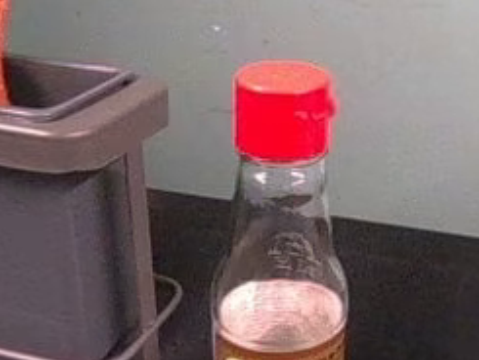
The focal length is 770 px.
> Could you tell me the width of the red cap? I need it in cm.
3.0 cm.
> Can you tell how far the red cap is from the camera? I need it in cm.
22.6 cm.
